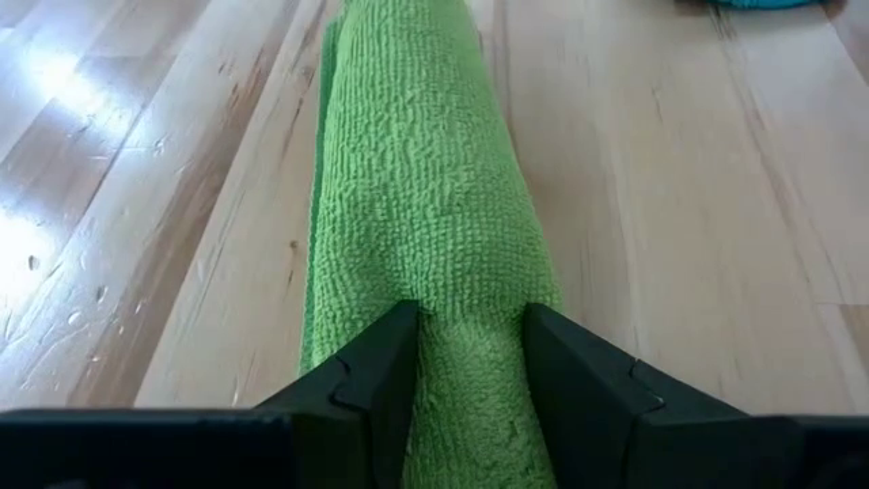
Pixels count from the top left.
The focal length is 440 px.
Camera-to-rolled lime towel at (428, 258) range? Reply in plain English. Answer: Approximately 107 mm.
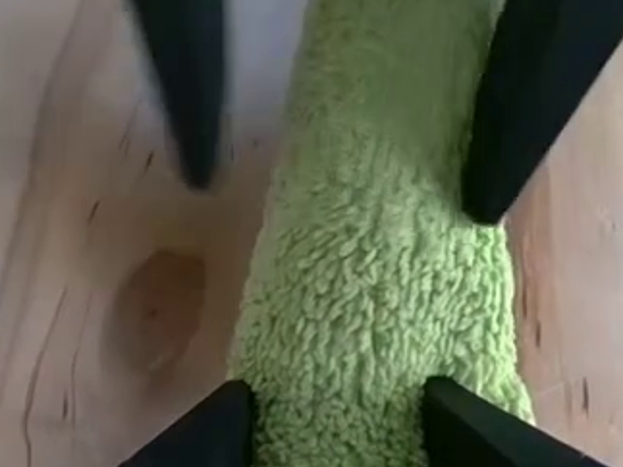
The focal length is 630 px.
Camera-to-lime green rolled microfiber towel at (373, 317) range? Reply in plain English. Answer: Approximately 101 mm.
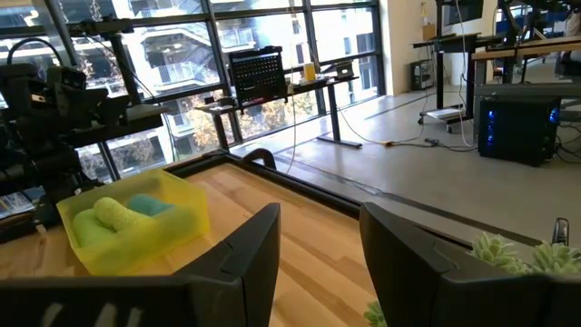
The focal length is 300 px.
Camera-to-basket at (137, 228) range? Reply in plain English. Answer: Approximately 415 mm.
